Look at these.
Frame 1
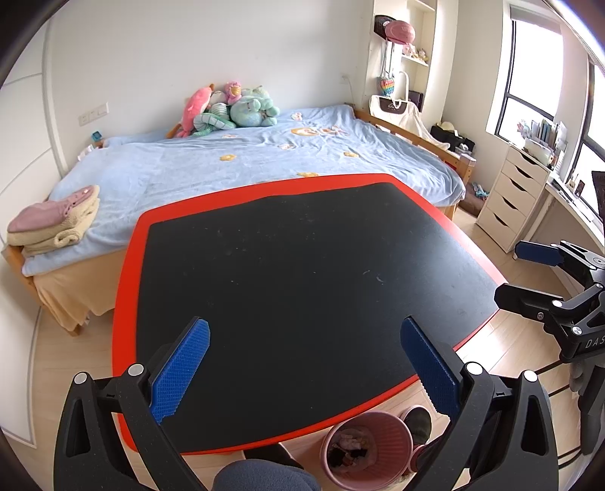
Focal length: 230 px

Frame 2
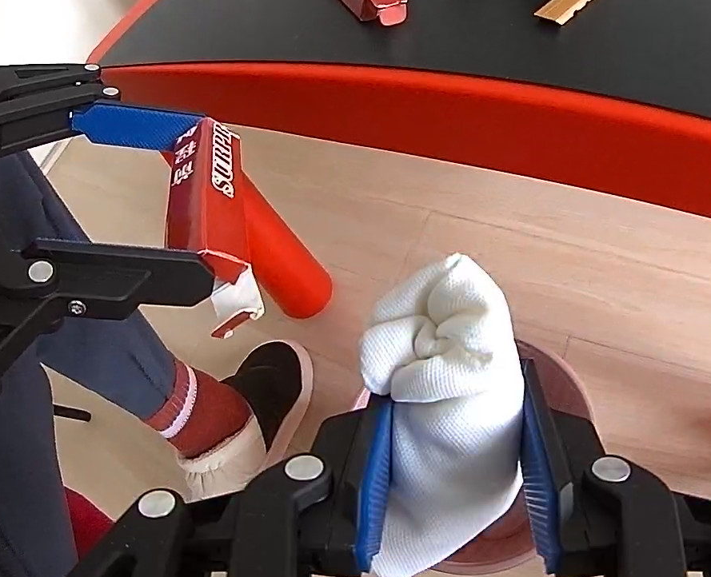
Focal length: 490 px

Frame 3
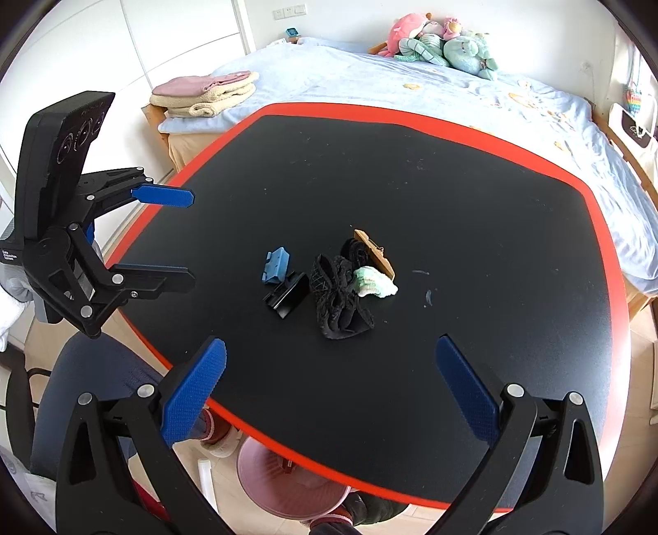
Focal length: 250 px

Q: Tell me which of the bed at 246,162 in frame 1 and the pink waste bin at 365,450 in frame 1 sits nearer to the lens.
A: the pink waste bin
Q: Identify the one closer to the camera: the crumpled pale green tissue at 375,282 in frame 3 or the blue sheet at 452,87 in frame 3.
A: the crumpled pale green tissue
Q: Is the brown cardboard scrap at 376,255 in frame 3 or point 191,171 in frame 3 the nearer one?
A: the brown cardboard scrap at 376,255 in frame 3
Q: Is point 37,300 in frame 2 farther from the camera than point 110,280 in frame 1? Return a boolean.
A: false
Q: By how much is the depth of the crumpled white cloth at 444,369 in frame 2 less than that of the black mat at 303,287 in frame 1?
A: 0.251 m
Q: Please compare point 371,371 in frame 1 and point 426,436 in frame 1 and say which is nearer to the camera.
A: point 371,371 in frame 1
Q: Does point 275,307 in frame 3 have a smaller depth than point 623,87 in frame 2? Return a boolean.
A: false
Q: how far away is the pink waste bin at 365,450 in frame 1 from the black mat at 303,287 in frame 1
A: approximately 0.553 m
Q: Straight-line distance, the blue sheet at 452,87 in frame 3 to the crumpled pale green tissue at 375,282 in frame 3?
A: approximately 0.885 m
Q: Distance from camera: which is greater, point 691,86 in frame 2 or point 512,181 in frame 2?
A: point 512,181 in frame 2
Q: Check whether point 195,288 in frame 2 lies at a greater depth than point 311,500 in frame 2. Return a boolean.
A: true
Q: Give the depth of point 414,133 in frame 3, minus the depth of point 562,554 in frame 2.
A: 0.283 m
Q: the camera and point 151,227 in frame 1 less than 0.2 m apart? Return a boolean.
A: false
